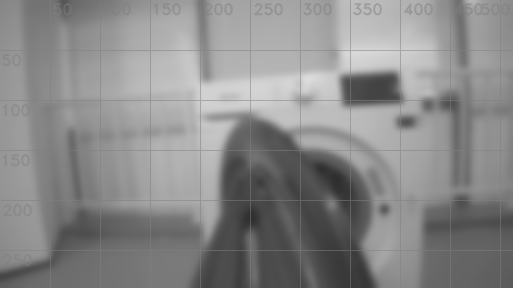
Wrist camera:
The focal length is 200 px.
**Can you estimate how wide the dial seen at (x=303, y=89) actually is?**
approx. 5.3 cm

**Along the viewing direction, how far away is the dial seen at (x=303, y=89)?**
approx. 48.7 cm

